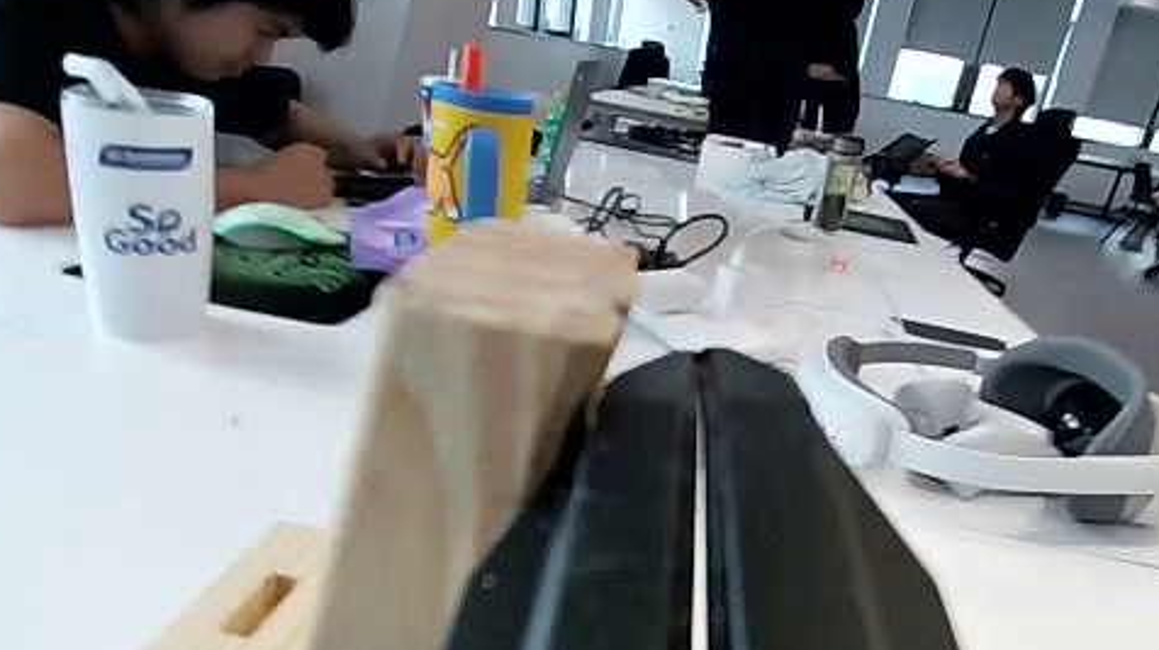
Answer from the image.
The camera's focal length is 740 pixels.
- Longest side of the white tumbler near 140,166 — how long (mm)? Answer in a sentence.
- It's about 160 millimetres long.
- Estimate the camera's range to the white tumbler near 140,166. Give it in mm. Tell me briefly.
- About 492 millimetres.
